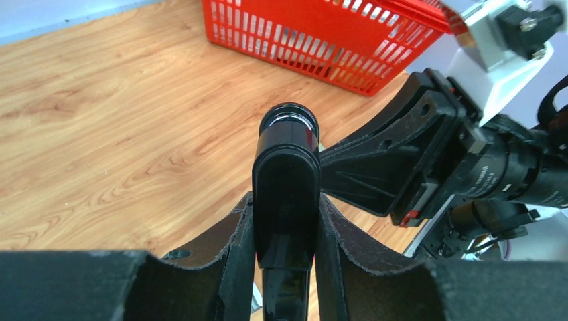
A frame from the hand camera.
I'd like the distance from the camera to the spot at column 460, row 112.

Somewhere near 16.5 cm.

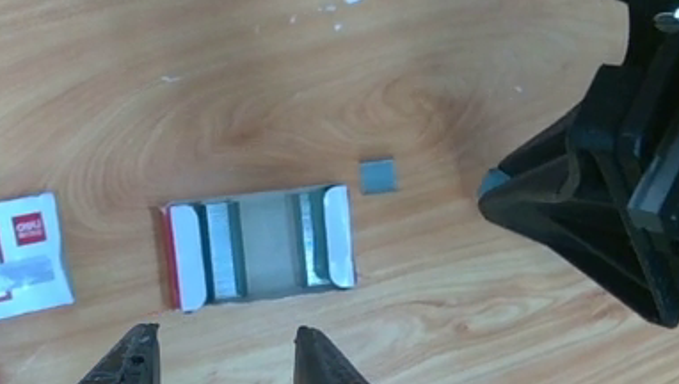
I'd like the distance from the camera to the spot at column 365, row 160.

Somewhere near 30.5 cm.

